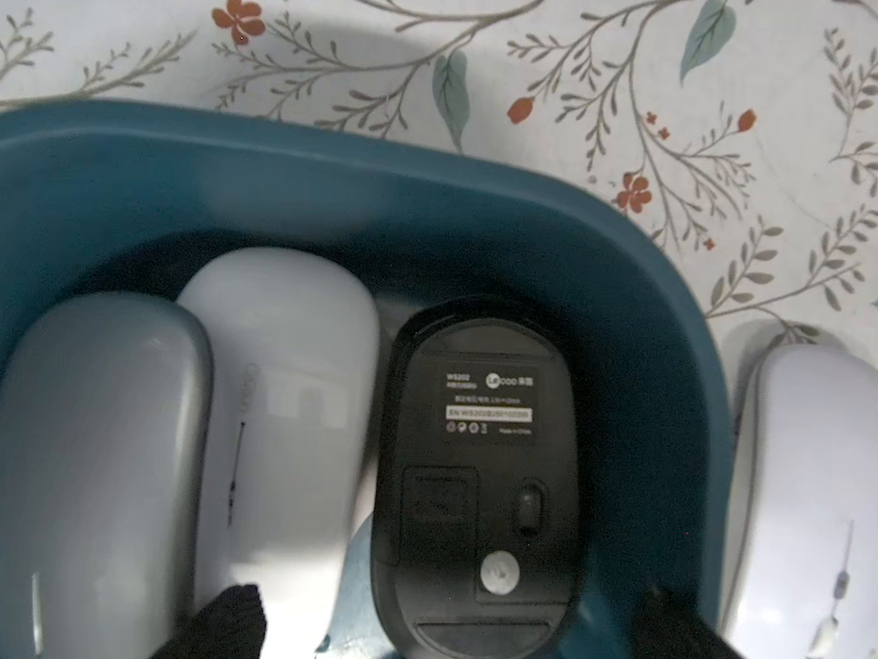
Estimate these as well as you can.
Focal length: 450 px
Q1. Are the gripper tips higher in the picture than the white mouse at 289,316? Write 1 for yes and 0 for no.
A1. 0.

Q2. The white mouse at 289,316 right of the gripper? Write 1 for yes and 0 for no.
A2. 0

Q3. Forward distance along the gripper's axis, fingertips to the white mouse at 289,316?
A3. 41 millimetres or so.

